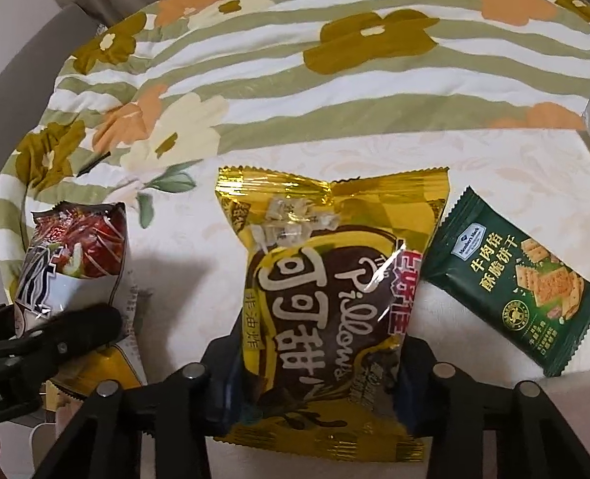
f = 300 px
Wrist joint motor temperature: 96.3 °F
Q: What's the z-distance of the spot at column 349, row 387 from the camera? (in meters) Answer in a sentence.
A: The spot at column 349, row 387 sits 0.078 meters from the camera.
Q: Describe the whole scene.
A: A shiny gold snack bag sits between black gripper fingers, with a dark green packet to its right and another snack bag to its left. They are on a pale surface, and behind them is a green and white striped fabric with orange, cream and brown flowers.
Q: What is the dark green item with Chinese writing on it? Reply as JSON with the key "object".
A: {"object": "cracker packet"}
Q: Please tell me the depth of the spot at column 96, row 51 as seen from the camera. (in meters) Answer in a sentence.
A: From the viewpoint of this photo, the spot at column 96, row 51 is 0.683 meters away.
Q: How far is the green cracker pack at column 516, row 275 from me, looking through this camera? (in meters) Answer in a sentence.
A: Relative to the camera, the green cracker pack at column 516, row 275 sits at a depth of 0.101 meters.
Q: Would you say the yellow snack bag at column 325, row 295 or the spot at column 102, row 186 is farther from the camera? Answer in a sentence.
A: Checking the yellow snack bag at column 325, row 295 against the spot at column 102, row 186, the farther from the camera turns out to be the spot at column 102, row 186.
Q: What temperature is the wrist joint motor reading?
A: 96.3 °F
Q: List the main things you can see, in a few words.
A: Three snack packets, patterned fabric, black gripper
